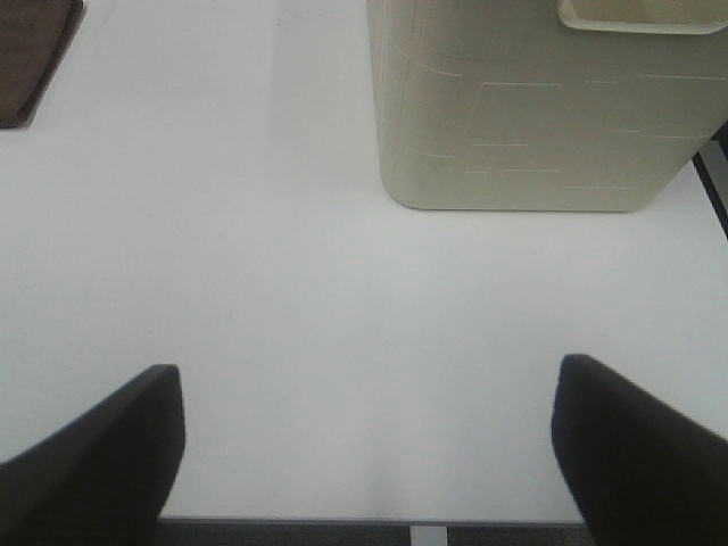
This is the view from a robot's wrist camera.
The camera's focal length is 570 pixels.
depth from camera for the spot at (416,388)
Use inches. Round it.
14 inches.
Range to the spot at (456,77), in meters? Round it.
0.31 meters.
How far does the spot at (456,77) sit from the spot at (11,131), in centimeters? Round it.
34 centimeters.
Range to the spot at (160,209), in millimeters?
409 millimeters.
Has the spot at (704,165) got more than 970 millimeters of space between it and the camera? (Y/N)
N.
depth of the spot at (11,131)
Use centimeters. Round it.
44 centimeters.
